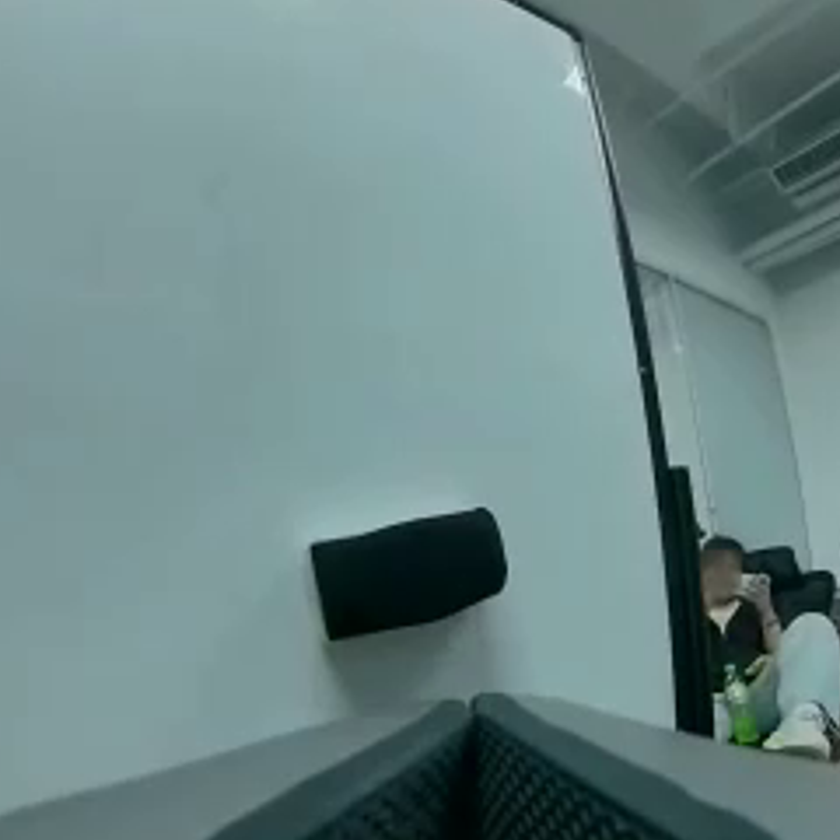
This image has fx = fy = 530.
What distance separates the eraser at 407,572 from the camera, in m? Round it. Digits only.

0.27

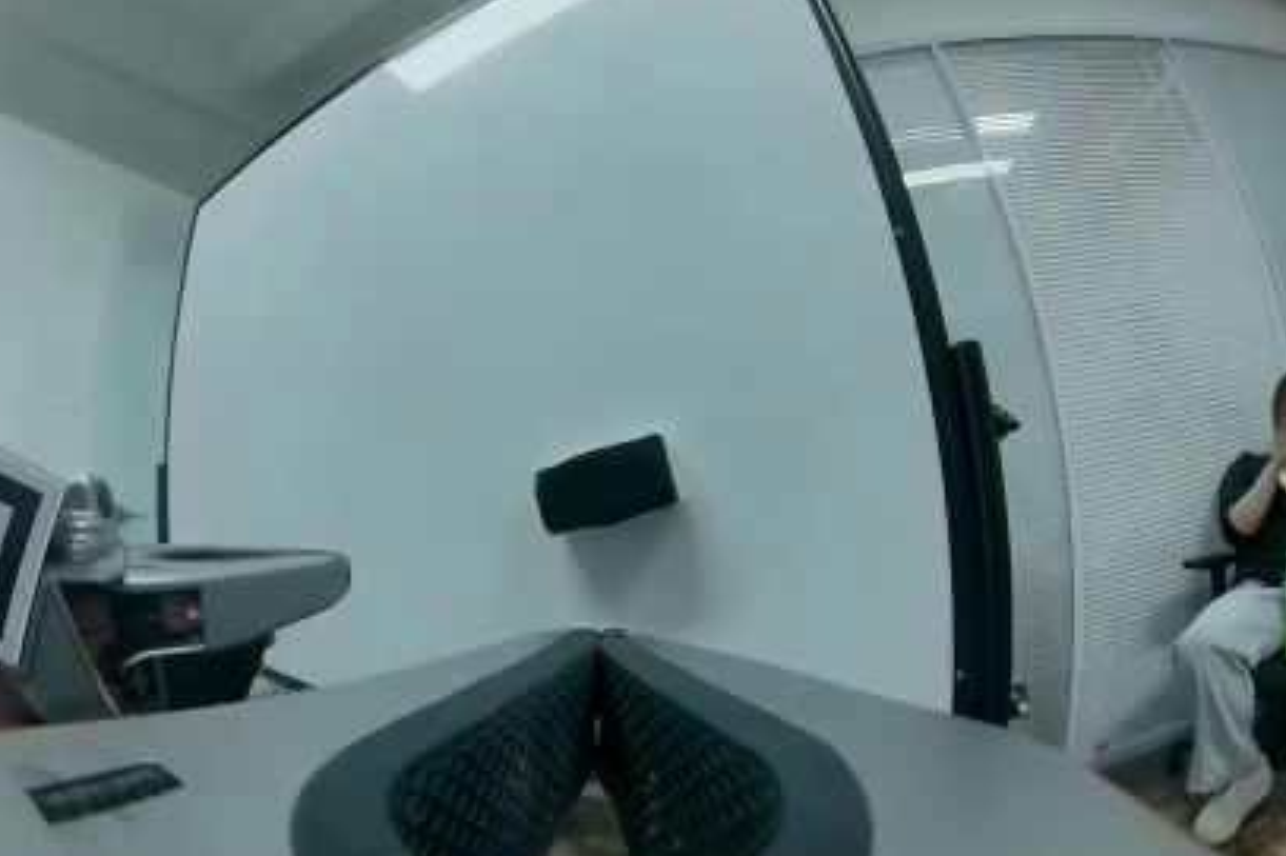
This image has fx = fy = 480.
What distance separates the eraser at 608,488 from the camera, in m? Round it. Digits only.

0.33

